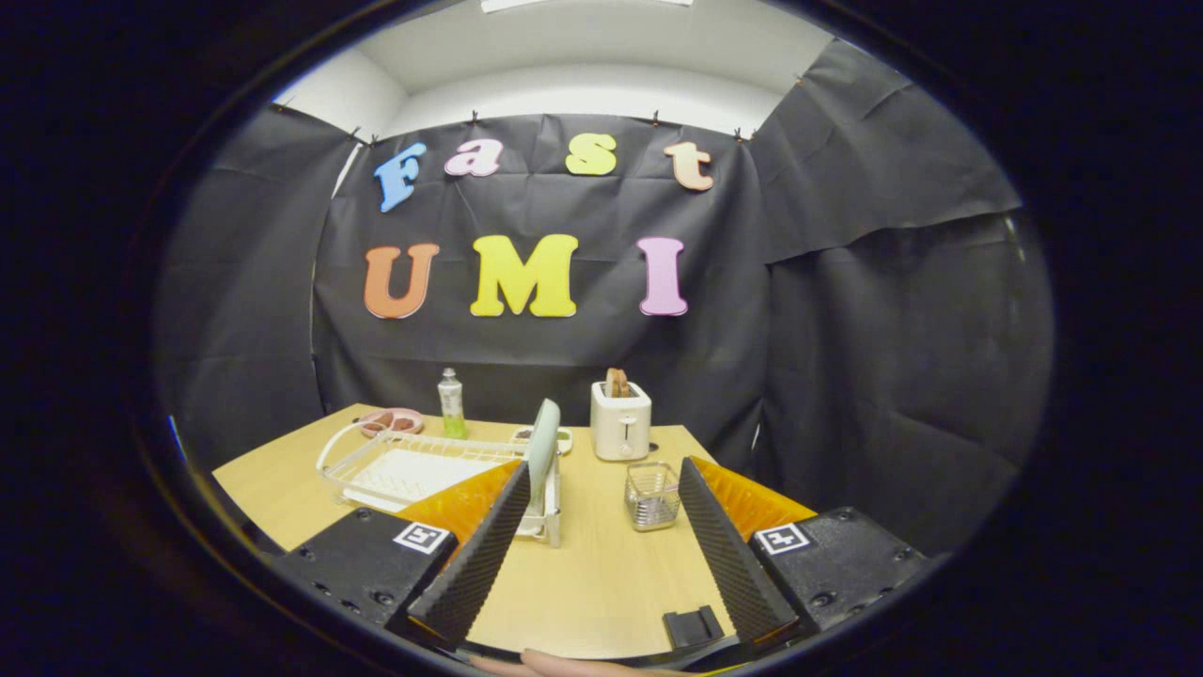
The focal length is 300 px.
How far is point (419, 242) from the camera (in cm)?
87.7
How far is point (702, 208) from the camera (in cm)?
99.9
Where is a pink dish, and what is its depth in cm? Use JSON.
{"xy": [390, 419], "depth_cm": 70.7}
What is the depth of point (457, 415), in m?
0.691
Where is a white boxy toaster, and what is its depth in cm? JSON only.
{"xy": [619, 419], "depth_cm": 64.1}
